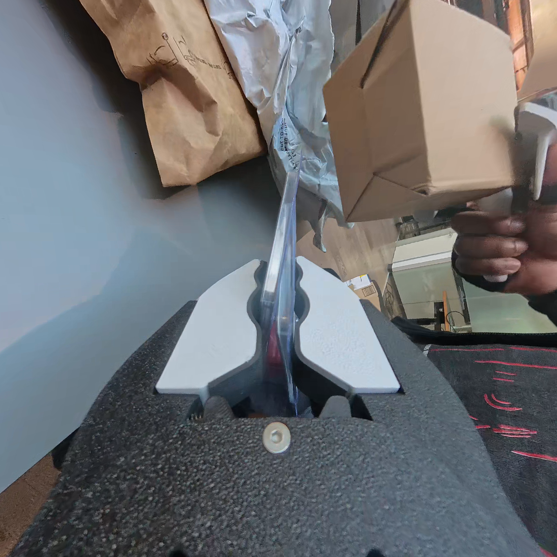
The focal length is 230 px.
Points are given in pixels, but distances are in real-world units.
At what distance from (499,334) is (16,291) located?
0.507 m

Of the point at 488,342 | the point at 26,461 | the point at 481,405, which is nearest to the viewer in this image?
the point at 26,461

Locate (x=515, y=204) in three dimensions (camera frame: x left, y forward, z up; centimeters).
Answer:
(-23.0, 22.6, 7.1)

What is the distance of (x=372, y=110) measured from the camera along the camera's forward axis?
0.177m

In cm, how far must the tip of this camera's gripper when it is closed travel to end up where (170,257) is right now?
16.1

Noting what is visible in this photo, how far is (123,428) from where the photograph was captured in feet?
0.180

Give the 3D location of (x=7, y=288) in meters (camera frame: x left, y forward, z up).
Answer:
(0.186, 0.160, -0.007)

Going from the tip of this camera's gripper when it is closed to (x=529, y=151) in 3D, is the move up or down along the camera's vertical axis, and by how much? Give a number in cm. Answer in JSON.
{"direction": "up", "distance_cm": 9.5}

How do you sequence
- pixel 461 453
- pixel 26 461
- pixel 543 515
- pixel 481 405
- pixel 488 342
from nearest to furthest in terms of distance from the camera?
pixel 461 453
pixel 26 461
pixel 543 515
pixel 481 405
pixel 488 342

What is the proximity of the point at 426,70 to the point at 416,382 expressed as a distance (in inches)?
7.44

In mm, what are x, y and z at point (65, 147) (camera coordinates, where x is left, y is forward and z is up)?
(181, 199, 112)

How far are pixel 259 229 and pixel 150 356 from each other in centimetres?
32.1

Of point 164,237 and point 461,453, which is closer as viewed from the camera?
point 461,453

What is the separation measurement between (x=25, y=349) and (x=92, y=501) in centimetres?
18.6

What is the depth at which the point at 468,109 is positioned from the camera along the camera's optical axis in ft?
0.540

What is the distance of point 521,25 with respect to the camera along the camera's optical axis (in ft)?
15.196

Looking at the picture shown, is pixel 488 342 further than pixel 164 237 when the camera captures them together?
Yes

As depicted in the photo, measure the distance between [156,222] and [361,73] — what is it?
0.744ft

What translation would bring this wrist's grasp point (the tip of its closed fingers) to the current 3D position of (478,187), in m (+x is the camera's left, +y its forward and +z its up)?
(-0.150, 0.030, 0.058)

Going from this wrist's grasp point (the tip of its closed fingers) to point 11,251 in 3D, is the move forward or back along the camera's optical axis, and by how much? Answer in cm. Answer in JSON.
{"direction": "forward", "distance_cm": 2.1}

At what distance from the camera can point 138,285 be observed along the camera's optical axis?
0.223 metres

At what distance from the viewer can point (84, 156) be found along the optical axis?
20.8 cm

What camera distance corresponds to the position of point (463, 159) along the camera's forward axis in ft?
0.537

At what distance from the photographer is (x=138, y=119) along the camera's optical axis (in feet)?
0.830

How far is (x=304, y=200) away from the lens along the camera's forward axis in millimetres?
392

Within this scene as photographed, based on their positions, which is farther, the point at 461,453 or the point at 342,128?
the point at 342,128
